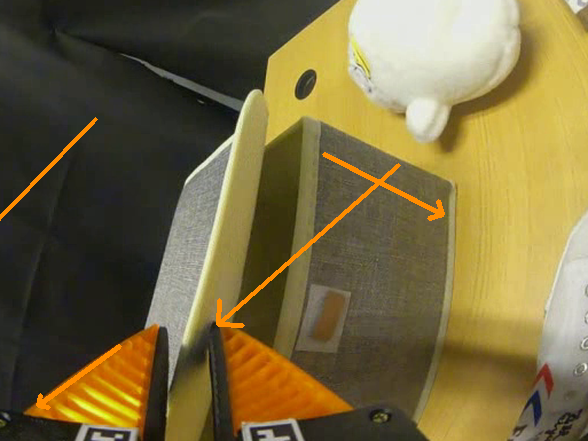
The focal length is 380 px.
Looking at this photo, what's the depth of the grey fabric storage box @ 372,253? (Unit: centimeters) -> It's about 21.6 centimetres away.
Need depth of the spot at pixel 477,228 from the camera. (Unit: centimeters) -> Looks like 29.2 centimetres.
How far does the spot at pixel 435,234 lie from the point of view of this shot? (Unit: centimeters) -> 27.4 centimetres or so.
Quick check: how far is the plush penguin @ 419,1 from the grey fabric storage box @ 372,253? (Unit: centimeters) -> It's about 21.3 centimetres.
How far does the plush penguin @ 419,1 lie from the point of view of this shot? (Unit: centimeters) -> Roughly 23.1 centimetres from the viewpoint.
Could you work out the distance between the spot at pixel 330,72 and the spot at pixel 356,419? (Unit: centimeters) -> Straight line: 57.1 centimetres.
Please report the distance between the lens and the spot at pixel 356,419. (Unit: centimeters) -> I'd estimate 7.9 centimetres.
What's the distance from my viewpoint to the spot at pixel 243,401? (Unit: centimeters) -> 9.5 centimetres or so.
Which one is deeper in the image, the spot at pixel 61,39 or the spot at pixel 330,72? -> The spot at pixel 61,39.
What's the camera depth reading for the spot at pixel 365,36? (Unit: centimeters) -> 28.6 centimetres from the camera.
